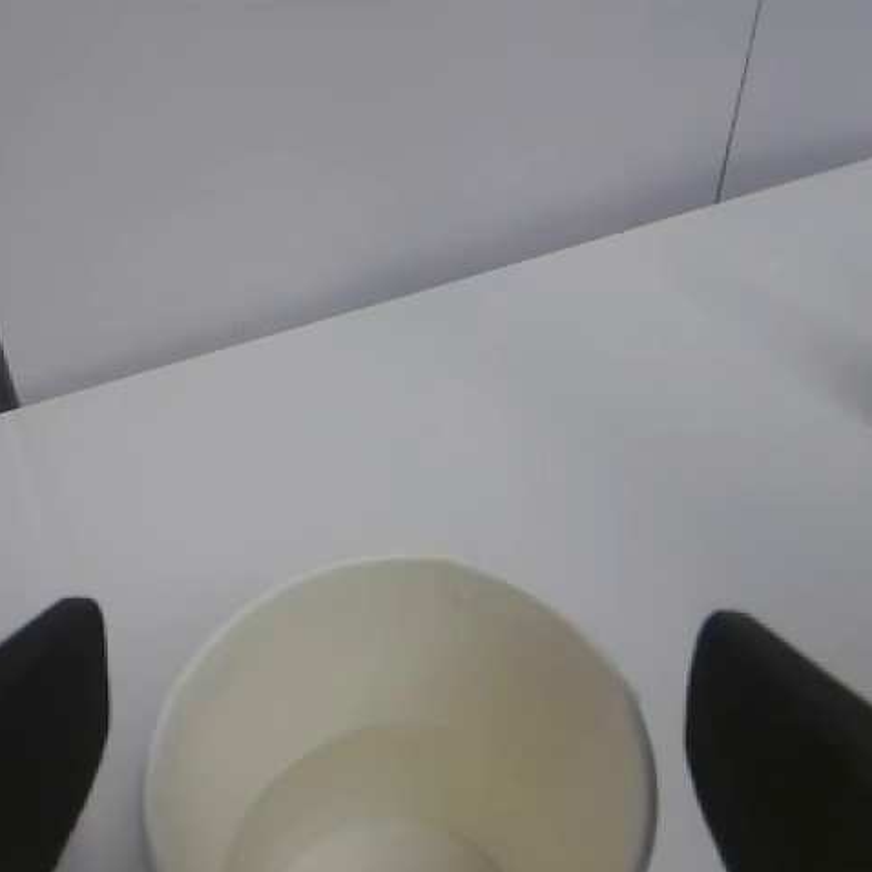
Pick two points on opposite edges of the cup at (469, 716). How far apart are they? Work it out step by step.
Actual size ~ 7.0 cm
Edge pixels: (161, 716), (641, 716)
Size in pixels = 641 - 161 = 480 px
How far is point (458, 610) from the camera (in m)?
0.156
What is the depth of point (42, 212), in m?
0.315
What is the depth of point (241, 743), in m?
0.152
